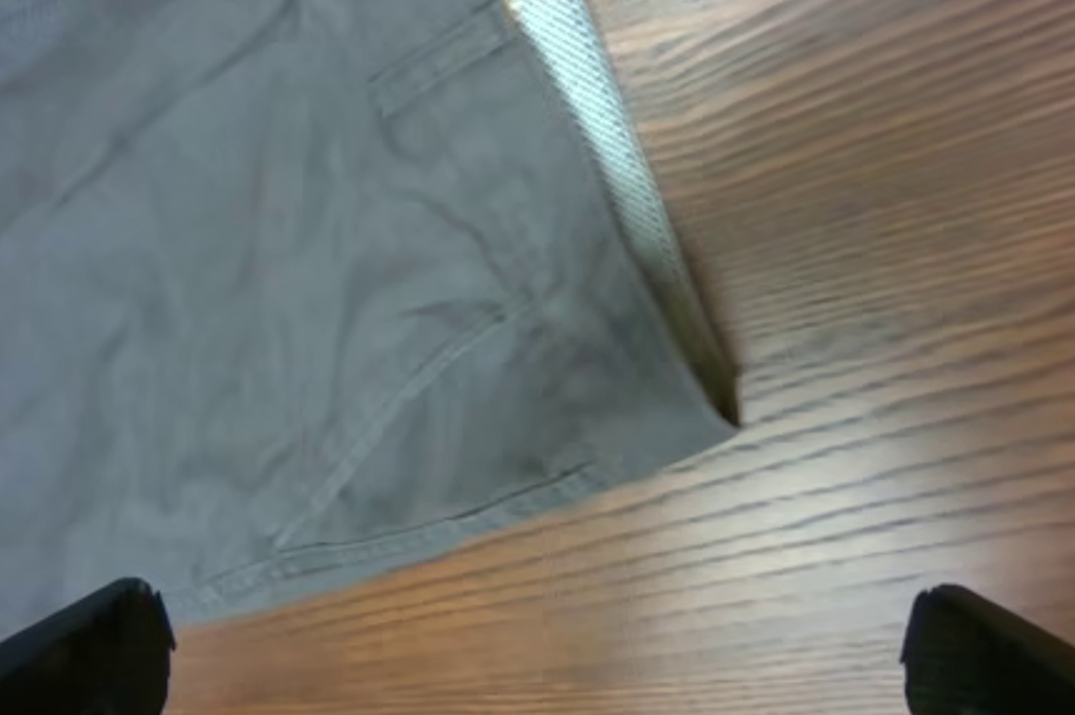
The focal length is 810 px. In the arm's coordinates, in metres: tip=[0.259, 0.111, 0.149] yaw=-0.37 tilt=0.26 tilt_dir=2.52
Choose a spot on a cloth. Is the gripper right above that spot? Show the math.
Cloth: at (206, 333)
Going straight down, the gripper lands at: (672, 259)
Gap right in the image ≈ -0.166 m
Gap up in the image ≈ -0.041 m
Image right, in the arm's axes = (cos(yaw), sin(yaw)) = (cos(-0.37), sin(-0.37)) = (0.932, -0.362)
Image up, in the arm's axes = (-sin(yaw), cos(yaw)) = (0.362, 0.932)
Move = gap right × image right + gap up × image up = -0.166 × (0.932, -0.362) + (-0.041) × (0.362, 0.932) = (-0.170, 0.022) m
New position = tip + move = (0.259, 0.111) + (-0.170, 0.022) = (0.089, 0.133) m
Distance to move = √((-0.170)² + 0.022²) = 0.171 m
Lined up (within 0.02 m)? 0.171 ≥ 0.02, so no
